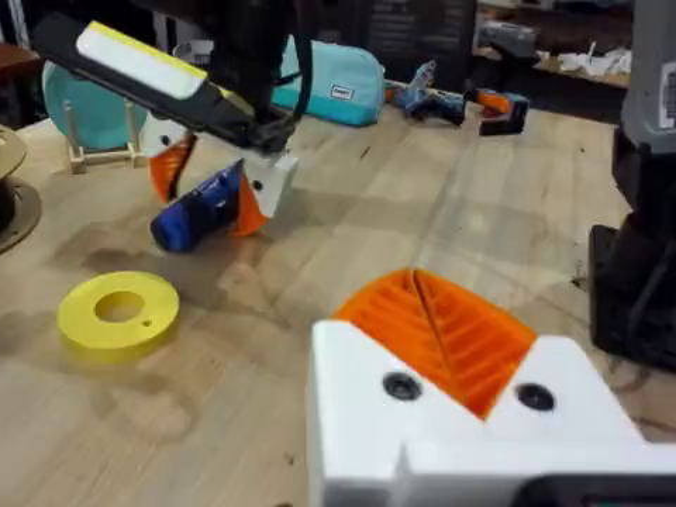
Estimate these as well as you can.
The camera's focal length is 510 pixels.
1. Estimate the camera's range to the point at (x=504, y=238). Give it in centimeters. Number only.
55.7
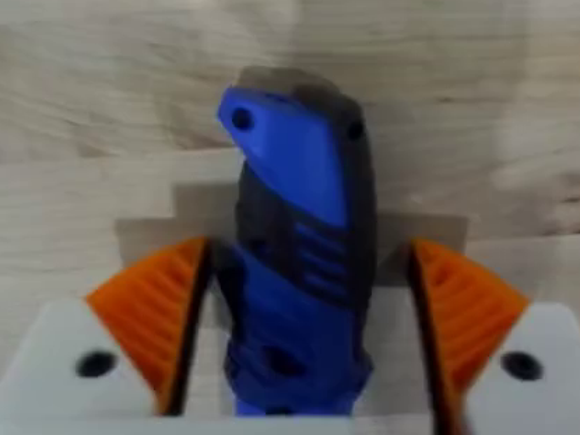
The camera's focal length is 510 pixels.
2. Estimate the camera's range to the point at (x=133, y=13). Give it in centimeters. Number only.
16.8
